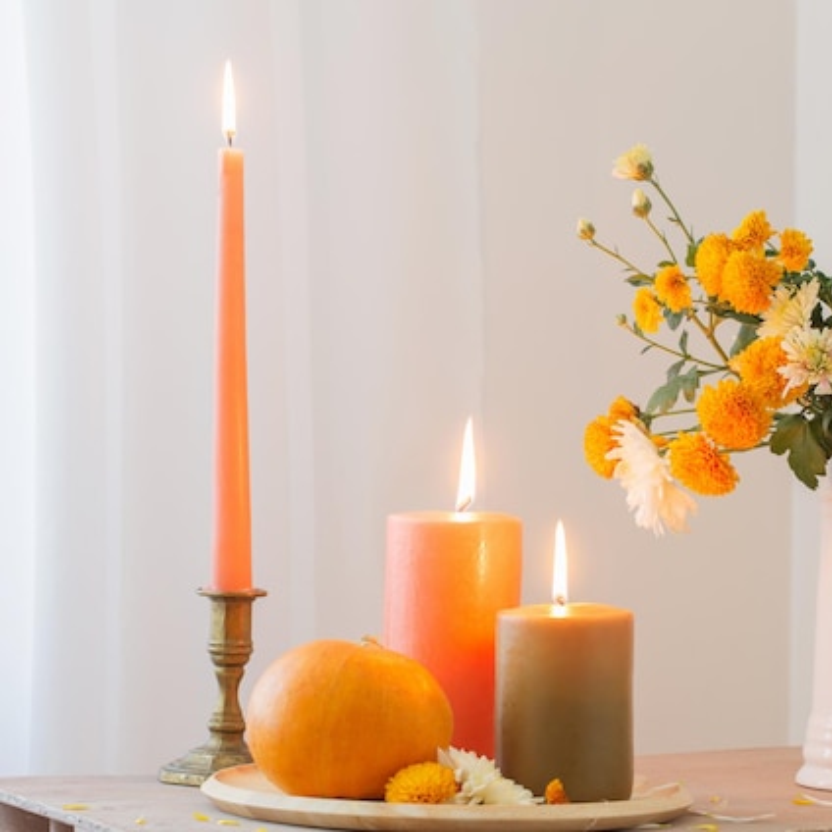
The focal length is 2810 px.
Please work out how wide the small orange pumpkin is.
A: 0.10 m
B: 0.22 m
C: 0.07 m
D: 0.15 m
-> A
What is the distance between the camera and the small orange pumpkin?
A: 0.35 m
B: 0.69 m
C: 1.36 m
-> C
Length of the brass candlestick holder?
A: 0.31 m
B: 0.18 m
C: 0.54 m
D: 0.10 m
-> D
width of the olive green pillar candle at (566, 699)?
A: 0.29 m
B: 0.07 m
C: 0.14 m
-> B
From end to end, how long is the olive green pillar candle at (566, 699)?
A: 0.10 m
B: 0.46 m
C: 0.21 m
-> A
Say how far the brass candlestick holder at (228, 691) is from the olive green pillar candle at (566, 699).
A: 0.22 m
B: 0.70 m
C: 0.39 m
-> A
